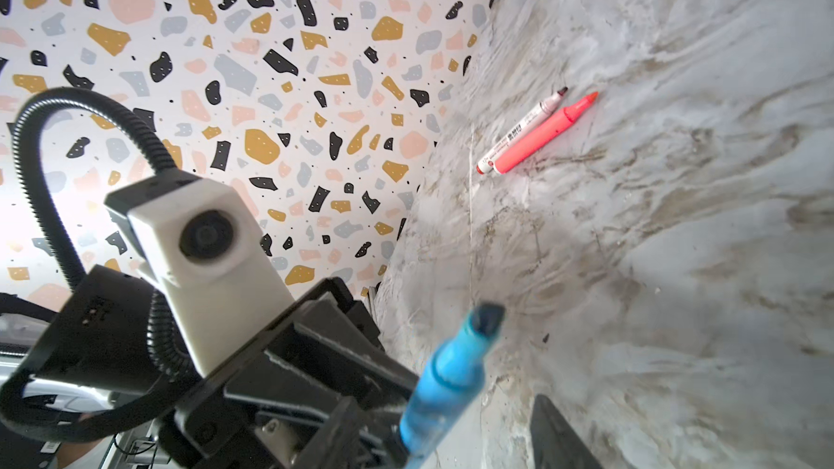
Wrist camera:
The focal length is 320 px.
(1) Where does the blue pen @ [453, 378] sit relative to the end effector, in its frame, along all three axes, in cm? Number only. Positive means left and down and forward.
Solution: -0.3, -2.4, -0.9
